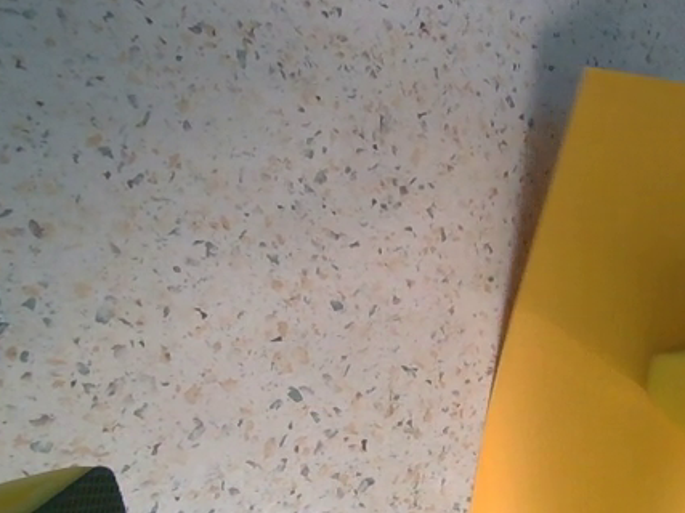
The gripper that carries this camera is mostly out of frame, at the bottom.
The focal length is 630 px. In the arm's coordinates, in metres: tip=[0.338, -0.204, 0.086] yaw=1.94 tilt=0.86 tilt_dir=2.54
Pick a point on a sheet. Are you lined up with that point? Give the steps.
Sheet: pixel (589, 443)
Spot straight below the gripper: (204, 408)
Error right in the picture ≈ 0.118 m
Error up in the picture ≈ -0.027 m
Picture right, in the arm's axes = (cos(yaw), sin(yaw)) = (cos(1.94), sin(1.94)) = (-0.361, 0.933)
Picture up, in the arm's axes = (-sin(yaw), cos(yaw)) = (-0.933, -0.361)
Move = error right · picture right + error up · picture up = 0.118 · (-0.361, 0.933) + (-0.027) · (-0.933, -0.361) = (-0.017, 0.120) m
Goal = tip + move = (0.338, -0.204) + (-0.017, 0.120) = (0.321, -0.084) m
Distance to move = √((-0.017)² + 0.120²) = 0.121 m
Lined up (within 0.02 m)? 0.121 ≥ 0.02, so no
